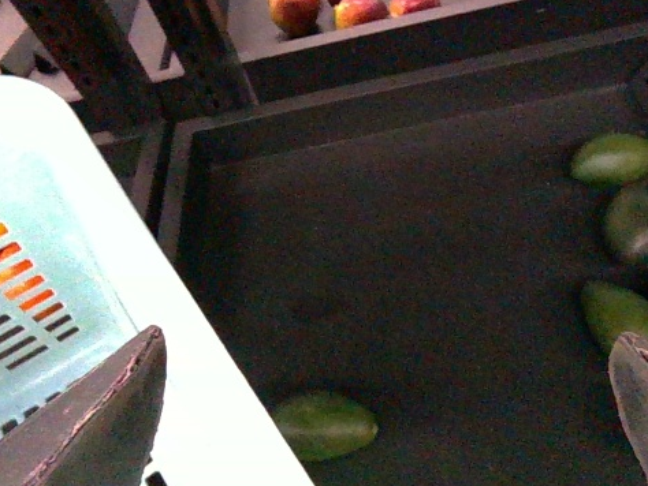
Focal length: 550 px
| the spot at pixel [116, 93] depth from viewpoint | 71.9 cm. |
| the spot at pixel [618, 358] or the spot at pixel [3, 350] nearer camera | The spot at pixel [618, 358]. |
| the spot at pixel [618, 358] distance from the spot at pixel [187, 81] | 67.9 cm. |
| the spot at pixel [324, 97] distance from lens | 69.5 cm. |
